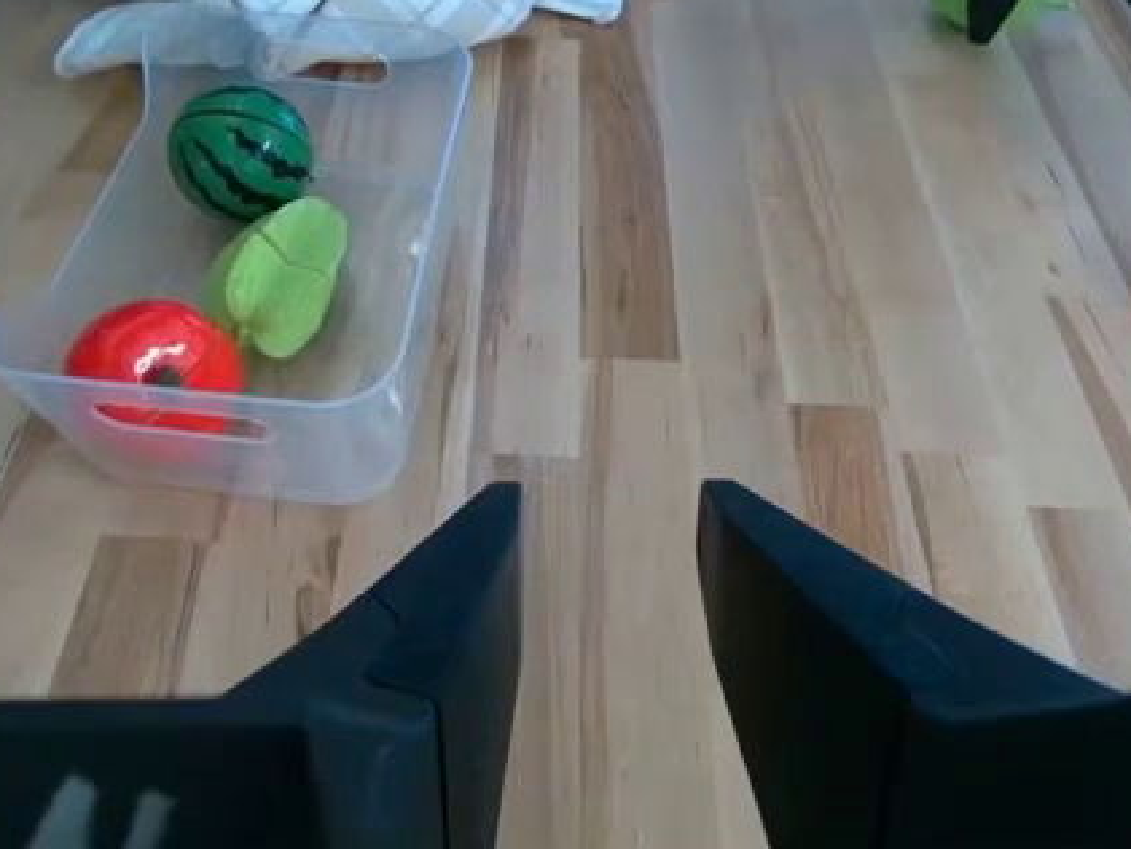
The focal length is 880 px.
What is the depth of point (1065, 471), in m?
0.355
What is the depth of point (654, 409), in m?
0.361
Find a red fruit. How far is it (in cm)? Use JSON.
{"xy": [151, 342], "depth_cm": 30.0}
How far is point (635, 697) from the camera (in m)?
0.294
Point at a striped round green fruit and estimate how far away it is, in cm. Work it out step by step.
Location: (240, 151)
Endpoints: (167, 153), (310, 153)
Apparent size = 310 - 167 = 143 px
True size ~ 5.8 cm
Depth = focal length * true size / apparent size = 880 * 5.8 / 143 = 35.7 cm
